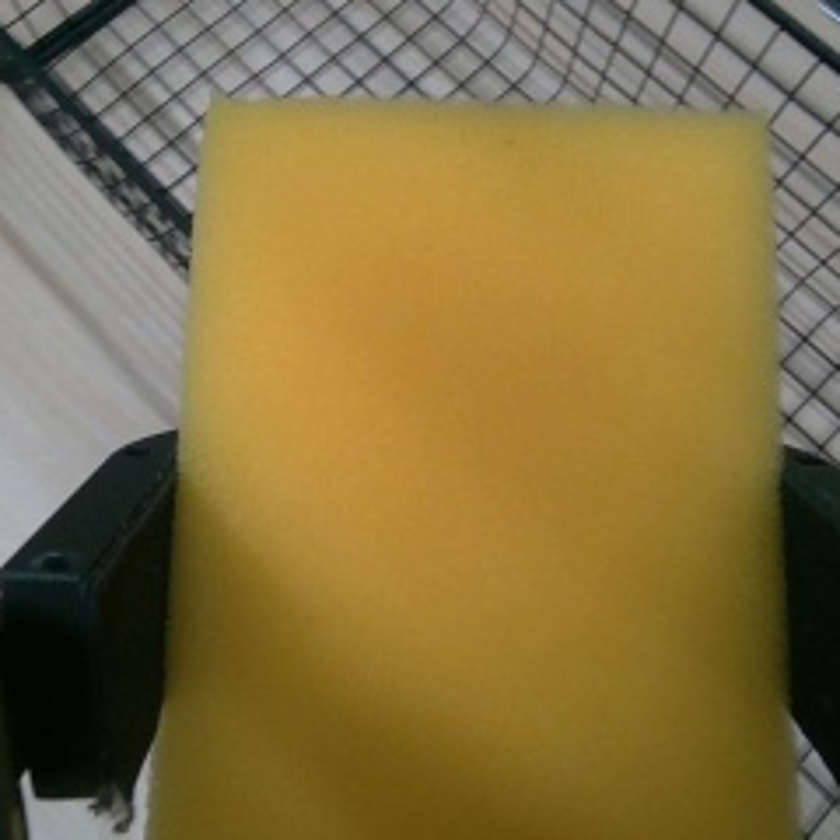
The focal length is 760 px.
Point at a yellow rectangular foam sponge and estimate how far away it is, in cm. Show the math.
Location: (474, 645)
Edge pixels: (180, 470), (775, 470)
Size in the image = 775 − 180 = 595 px
True size ≈ 6.5 cm
Distance from the camera = focal length × true size / size in the image = 760 × 6.5 / 595 = 8.3 cm
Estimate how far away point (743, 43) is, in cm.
26.6
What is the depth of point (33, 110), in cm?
25.9
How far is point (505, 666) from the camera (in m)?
0.08
